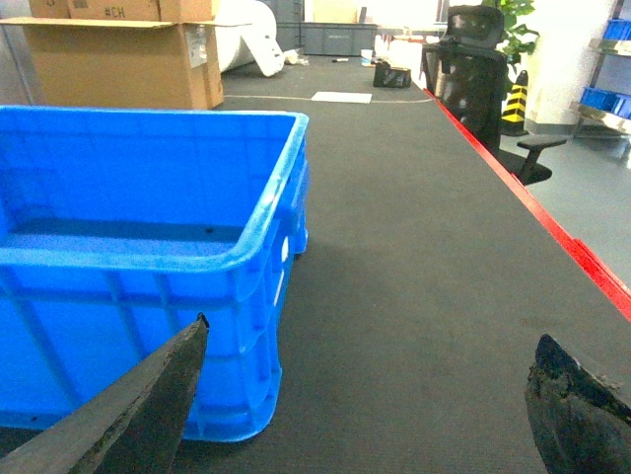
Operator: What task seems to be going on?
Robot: Handling or approaching a bin
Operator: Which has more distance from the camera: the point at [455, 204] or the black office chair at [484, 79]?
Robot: The black office chair at [484, 79].
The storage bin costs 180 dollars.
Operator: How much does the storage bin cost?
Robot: The storage bin costs 180 dollars.
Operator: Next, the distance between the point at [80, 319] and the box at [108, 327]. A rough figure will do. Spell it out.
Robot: Seventeen millimetres.
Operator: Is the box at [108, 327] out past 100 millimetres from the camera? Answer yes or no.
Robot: Yes.
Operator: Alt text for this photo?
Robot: An open plastic bin sits on a dark work surface between two black gripper fingers, with cardboard boxes and an office chair behind.
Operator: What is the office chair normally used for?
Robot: Sitting at a desk
